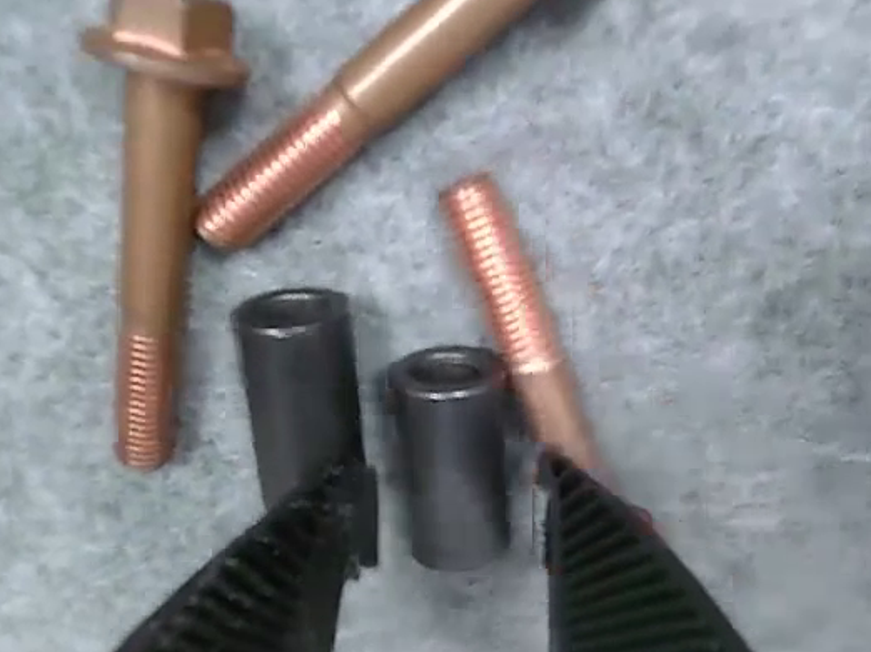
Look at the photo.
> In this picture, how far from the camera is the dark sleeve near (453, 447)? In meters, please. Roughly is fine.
0.11
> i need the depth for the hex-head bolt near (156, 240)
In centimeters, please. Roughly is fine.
11
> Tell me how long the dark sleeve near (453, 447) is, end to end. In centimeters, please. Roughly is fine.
4
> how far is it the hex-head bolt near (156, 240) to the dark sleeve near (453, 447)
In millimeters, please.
52
